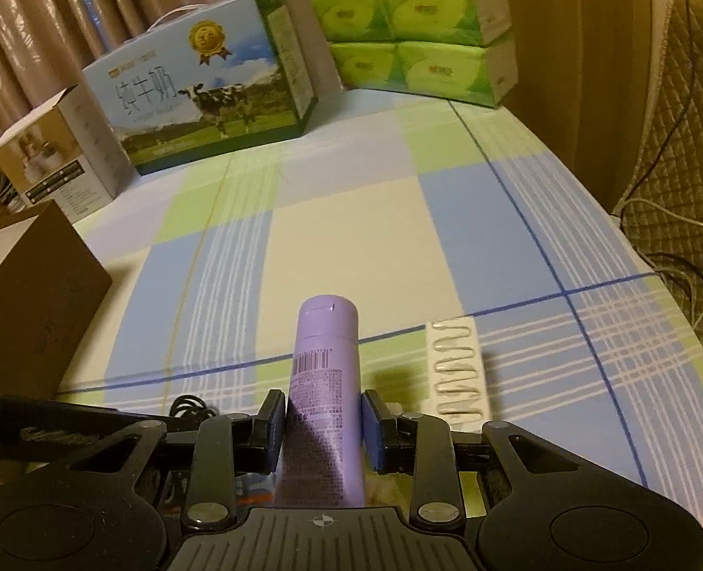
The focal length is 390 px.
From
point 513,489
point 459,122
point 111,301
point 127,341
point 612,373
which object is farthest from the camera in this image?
point 459,122

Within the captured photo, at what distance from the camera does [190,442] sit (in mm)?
82

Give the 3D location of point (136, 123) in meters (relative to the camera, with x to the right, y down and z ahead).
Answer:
(-0.297, -0.234, 0.463)

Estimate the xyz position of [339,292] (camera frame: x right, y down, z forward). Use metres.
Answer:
(-0.009, 0.005, 0.293)

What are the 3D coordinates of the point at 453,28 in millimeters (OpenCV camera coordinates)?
(124, -300, 379)

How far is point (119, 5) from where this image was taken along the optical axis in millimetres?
900

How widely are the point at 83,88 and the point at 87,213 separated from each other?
21.1 cm

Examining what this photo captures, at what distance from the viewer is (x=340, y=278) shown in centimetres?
30.2

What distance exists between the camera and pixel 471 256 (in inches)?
11.36

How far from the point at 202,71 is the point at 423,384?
1.423 ft

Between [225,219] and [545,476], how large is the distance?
0.384 meters

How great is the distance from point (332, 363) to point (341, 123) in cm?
41.9

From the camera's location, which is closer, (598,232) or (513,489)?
(513,489)

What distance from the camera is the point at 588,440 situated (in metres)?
0.180

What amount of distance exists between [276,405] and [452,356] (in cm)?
10.3

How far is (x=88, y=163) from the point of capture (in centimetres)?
45.1

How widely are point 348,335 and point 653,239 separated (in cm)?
78.8

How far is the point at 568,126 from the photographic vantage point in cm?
63.9

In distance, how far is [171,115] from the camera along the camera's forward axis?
45.5 cm

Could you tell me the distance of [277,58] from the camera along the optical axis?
0.403 m

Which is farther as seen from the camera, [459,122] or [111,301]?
[459,122]

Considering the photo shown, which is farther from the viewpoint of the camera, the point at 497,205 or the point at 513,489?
the point at 497,205

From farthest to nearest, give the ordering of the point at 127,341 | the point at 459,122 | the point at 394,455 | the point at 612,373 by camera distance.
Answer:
the point at 459,122, the point at 127,341, the point at 612,373, the point at 394,455
